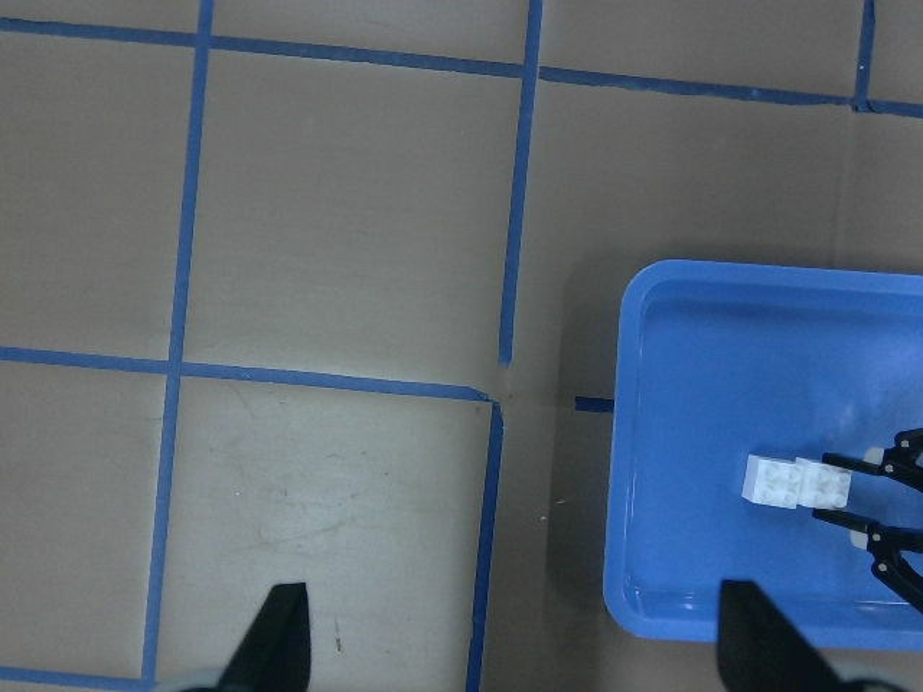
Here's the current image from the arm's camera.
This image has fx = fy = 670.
The arm's lateral step to align the jaws with the shallow blue plastic tray at 776,361 is 8.5 inches to the right.
To grasp the small white studded plastic brick at 773,479, the jaws have to slide right.
The along-axis distance from the fingertips to the small white studded plastic brick at 773,479 works out to 12.3 inches.
Measured along the approach axis, the fingertips are short of the shallow blue plastic tray at 776,361 by 13.4 inches.
